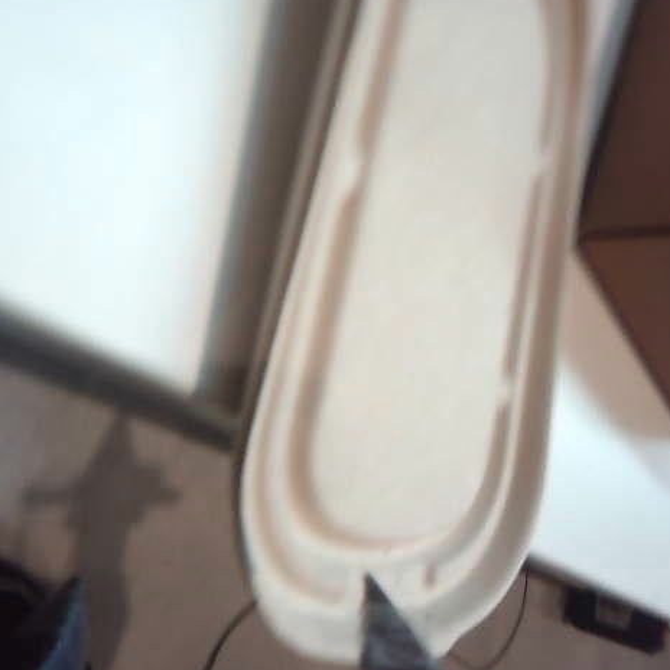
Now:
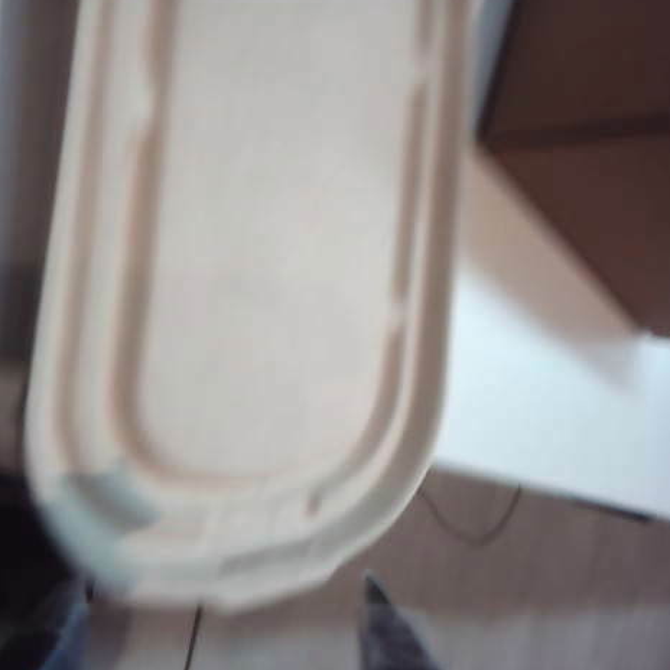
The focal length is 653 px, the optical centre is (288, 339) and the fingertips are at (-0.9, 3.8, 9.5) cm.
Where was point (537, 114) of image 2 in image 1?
[626, 215]
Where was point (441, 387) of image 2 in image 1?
[541, 468]
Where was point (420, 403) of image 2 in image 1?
[520, 484]
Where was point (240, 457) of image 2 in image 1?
[376, 519]
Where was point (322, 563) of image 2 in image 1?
[440, 637]
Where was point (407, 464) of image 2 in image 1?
[509, 544]
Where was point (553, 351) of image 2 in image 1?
[616, 446]
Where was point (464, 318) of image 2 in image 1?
[562, 401]
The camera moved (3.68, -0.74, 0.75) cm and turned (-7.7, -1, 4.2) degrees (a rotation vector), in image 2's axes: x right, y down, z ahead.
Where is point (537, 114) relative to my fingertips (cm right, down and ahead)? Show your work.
Same point in image 1: (626, 215)
Lens distortion: small
Corrected for the turn = (626, 215) rotated by (7.7, 1, -4.2) degrees = (640, 93)
Parallax in x = 640 - 537 = 103 px
Pixels from centre = 640 - 288 = 352 px
Depth = (focal length * move right - pixels from centre * move ahead) / parallax = (653 * 3.68 - 352 * 0.75) / 103 = (2403.04 - 264) / 103 = 2139.04 / 103 = 20.8 cm
Right of the camera = (x - centre x) * depth / focal length = (537 - 288) * 20.8 / 653 = 7.9 cm
Down from the camera = (y - centre y) * depth / focal length = (114 - 339) * 20.8 / 653 = -7.2 cm
From the fingertips = (right, down, depth) - fingertips = (7.9, -7.2, 20.8) - (-0.9, 3.8, 9.5) = (8.8, -11.0, 11.3) cm
Between the fingers? no
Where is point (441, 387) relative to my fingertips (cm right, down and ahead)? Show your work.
Same point in image 1: (541, 468)
Lens distortion: small
Corrected for the turn = (541, 468) rotated by (7.7, 1, -4.2) degrees = (556, 360)
Parallax in x = 556 - 441 = 115 px
Pixels from centre = 556 - 288 = 268 px
Depth = (focal length * move right - pixels from centre * move ahead) / parallax = (653 * 3.68 - 268 * 0.75) / 115 = (2403.04 - 201) / 115 = 2202.04 / 115 = 19.1 cm
Right of the camera = (x - centre x) * depth / focal length = (441 - 288) * 19.1 / 653 = 4.5 cm
Down from the camera = (y - centre y) * depth / focal length = (387 - 339) * 19.1 / 653 = 1.4 cm
From the fingertips = (right, down, depth) - fingertips = (4.5, 1.4, 19.1) - (-0.9, 3.8, 9.5) = (5.4, -2.4, 9.6) cm
Between the fingers? no
